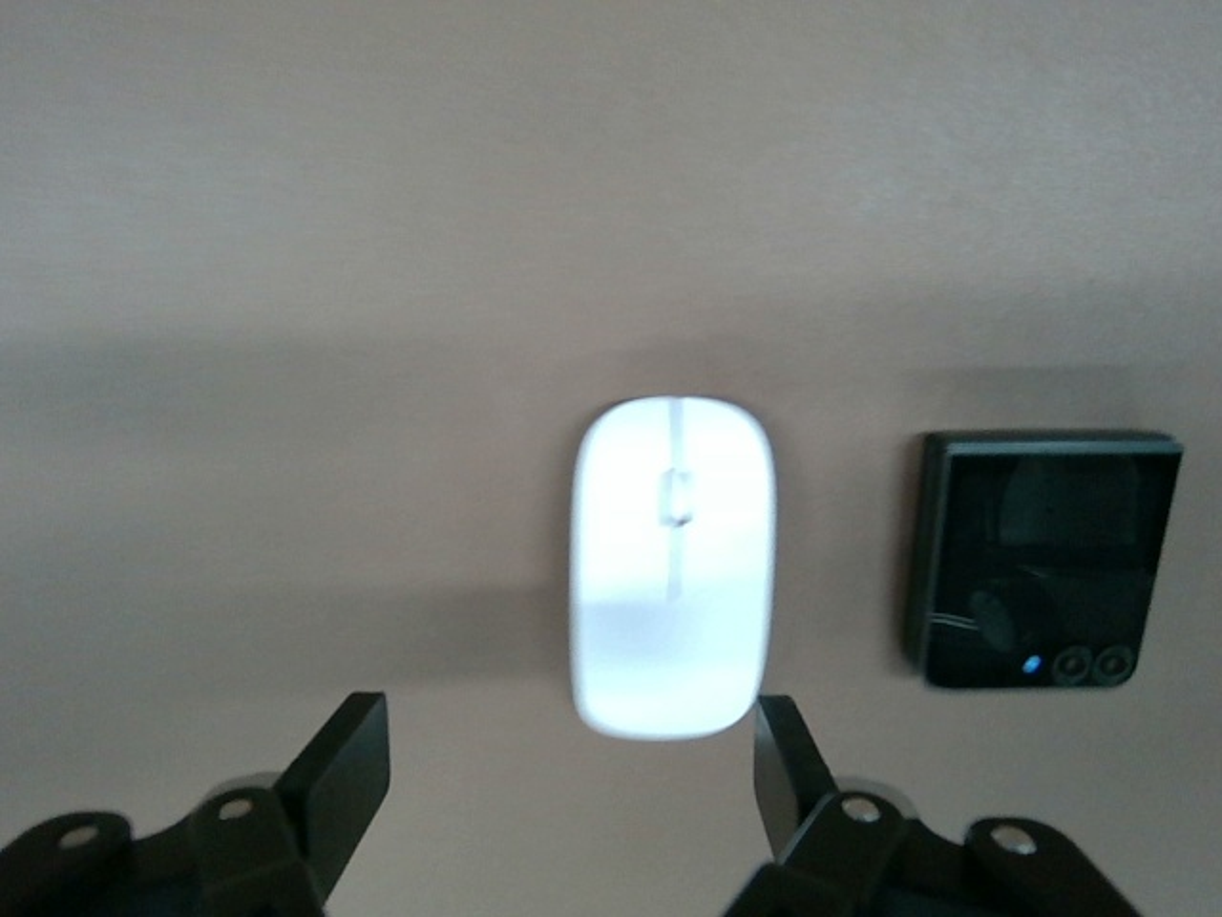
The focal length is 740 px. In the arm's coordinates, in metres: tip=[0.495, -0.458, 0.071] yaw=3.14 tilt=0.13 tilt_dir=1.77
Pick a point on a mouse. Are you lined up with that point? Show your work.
Mouse: pixel (673, 545)
Going straight down, the gripper lands at: (577, 636)
Offset right in the picture ≈ 0.028 m
Offset up in the picture ≈ 0.029 m
Picture right, in the arm's axes = (cos(yaw), sin(yaw)) = (cos(3.14), sin(3.14)) = (-1.000, 0.002)
Picture up, in the arm's axes = (-sin(yaw), cos(yaw)) = (-0.002, -1.000)
Move = offset right · picture right + offset up · picture up = 0.028 · (-1.000, 0.002) + 0.029 · (-0.002, -1.000) = (-0.028, -0.029) m
New position = tip + move = (0.495, -0.458) + (-0.028, -0.029) = (0.467, -0.487) m
Distance to move = √((-0.028)² + (-0.029)²) = 0.040 m
Lined up (within 0.02 m)? 0.040 ≥ 0.02, so no
